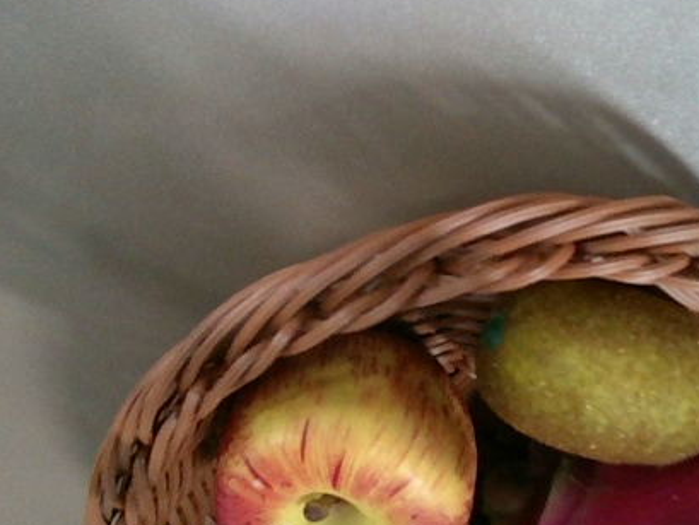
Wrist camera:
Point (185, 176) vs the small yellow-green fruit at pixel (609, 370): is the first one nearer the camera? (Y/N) N
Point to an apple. (344, 496)
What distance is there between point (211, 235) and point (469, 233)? Around 99 mm
